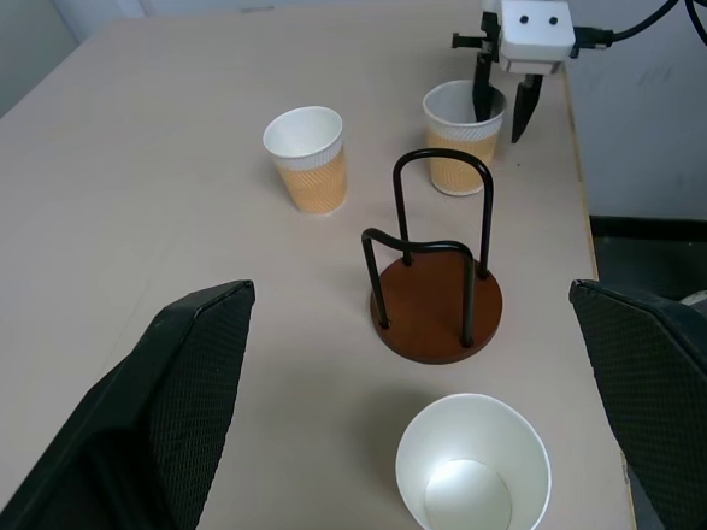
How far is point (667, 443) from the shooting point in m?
0.071

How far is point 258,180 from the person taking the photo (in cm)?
51.6

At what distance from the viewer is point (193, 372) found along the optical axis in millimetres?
72

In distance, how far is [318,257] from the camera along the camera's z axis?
0.436 m

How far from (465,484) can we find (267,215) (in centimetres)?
30.7

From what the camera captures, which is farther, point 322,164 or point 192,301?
point 322,164

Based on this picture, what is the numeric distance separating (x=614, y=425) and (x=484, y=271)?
0.297m

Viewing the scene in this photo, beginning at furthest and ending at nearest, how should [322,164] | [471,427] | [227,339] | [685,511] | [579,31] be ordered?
[322,164]
[579,31]
[471,427]
[227,339]
[685,511]

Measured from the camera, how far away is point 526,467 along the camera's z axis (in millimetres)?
254

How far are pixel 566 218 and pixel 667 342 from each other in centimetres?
38.4

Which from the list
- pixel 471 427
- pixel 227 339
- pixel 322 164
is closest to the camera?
pixel 227 339

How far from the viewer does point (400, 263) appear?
40.8 cm

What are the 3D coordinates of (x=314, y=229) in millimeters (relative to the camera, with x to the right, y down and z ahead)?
(-37, -34, 458)

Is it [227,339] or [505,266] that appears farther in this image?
[505,266]

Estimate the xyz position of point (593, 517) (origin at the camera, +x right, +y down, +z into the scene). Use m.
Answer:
(0.145, 0.154, 0.283)

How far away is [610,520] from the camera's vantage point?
28.0cm

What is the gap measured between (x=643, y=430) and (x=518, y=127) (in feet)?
1.271

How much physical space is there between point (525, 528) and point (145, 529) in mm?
212

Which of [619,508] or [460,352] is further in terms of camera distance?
[460,352]

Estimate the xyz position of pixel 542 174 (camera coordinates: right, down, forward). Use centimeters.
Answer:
(18.4, -8.9, 45.8)

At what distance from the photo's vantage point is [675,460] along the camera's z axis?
69mm

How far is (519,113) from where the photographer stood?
0.412m

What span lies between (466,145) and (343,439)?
0.870 feet
